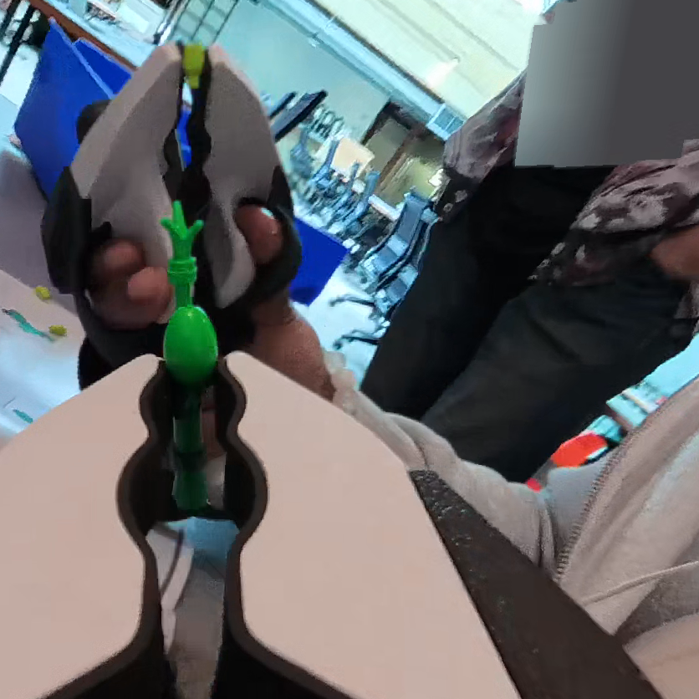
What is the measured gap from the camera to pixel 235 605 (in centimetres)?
7.2

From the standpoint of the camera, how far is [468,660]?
71mm

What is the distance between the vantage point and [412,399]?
1.097 metres

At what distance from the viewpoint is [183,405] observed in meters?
0.125

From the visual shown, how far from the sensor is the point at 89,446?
0.093m

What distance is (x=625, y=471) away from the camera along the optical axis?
0.371 metres
